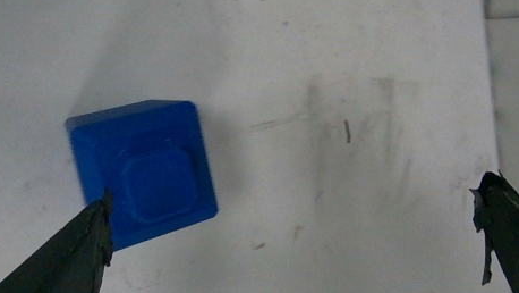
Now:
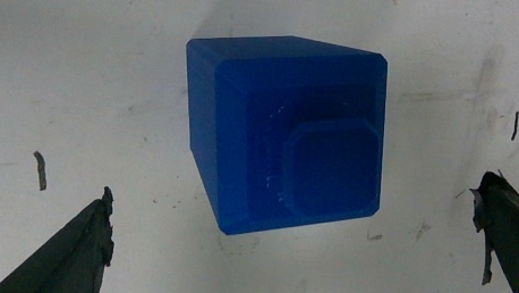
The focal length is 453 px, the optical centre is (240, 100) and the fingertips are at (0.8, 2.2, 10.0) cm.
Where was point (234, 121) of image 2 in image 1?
[90, 170]
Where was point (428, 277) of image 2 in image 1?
[313, 270]
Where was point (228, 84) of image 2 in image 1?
[81, 144]
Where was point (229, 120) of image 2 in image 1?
[87, 171]
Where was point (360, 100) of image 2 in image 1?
[179, 135]
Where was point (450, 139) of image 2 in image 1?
[299, 152]
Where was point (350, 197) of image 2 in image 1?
[177, 200]
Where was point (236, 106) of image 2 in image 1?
[89, 158]
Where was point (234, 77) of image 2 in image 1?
[85, 140]
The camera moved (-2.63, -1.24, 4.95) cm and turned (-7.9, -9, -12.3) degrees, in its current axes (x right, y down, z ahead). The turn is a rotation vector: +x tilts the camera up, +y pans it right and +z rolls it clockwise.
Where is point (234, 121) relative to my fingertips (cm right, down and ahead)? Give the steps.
Same point in image 1: (90, 170)
Lens distortion: small
Without the rotation = (90, 170) rotated by (7.9, 9, 12.3) degrees = (162, 81)
Disparity in x = 162 - 234 = -72 px
Pixels from centre = 162 - 240 = -78 px
Depth = (focal length * move right - pixels from centre * move ahead) / disparity = (453 * (-2.63) - (-78) * 4.95) / (-72) = (-1191.39 - (-386.1)) / (-72) = -805.29 / (-72) = 11.2 cm
Right of the camera = (x - centre x) * depth / focal length = (234 - 240) * 11.2 / 453 = -0.1 cm
Down from the camera = (y - centre y) * depth / focal length = (121 - 100) * 11.2 / 453 = 0.5 cm
Offset = (right, down, depth) - fingertips = (-0.1, 0.5, 11.2) - (0.8, 2.2, 10.0) = (-0.9, -1.7, 1.2) cm
Between the fingers? no
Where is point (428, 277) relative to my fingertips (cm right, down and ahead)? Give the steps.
Same point in image 1: (313, 270)
Lens distortion: small
Without the rotation = (313, 270) rotated by (7.9, 9, 12.3) degrees = (352, 225)
Disparity in x = 352 - 428 = -76 px
Pixels from centre = 352 - 240 = 112 px
Depth = (focal length * move right - pixels from centre * move ahead) / disparity = (453 * (-2.63) - 112 * 4.95) / (-76) = (-1191.39 - 554.4) / (-76) = -1745.79 / (-76) = 23.0 cm
Right of the camera = (x - centre x) * depth / focal length = (428 - 240) * 23.0 / 453 = 9.5 cm
Down from the camera = (y - centre y) * depth / focal length = (277 - 100) * 23.0 / 453 = 9.0 cm
Offset = (right, down, depth) - fingertips = (9.5, 9.0, 23.0) - (0.8, 2.2, 10.0) = (8.7, 6.8, 13.0) cm
Between the fingers? no
